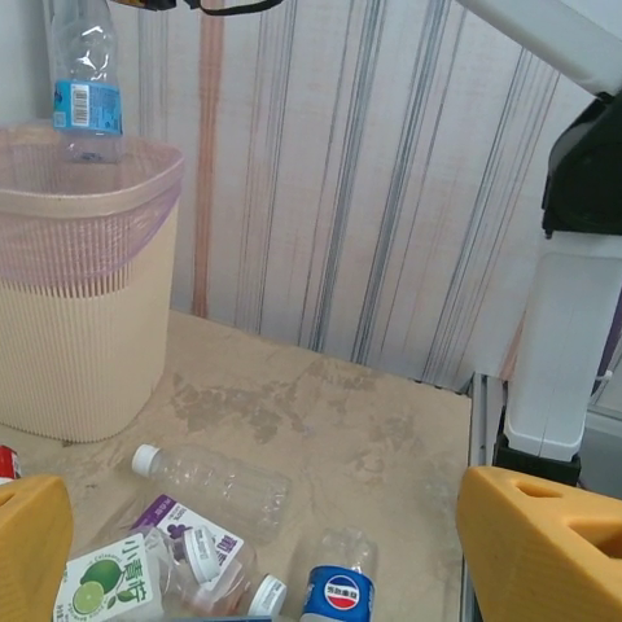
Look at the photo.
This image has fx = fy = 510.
For the TCP to aim directly at the Pepsi bottle near [338, 595], the required in-plane correction is 0.063 m right and 0.303 m down.
The fingertips would draw level with the Pepsi bottle near [338, 595] after a forward move of 0.186 m.
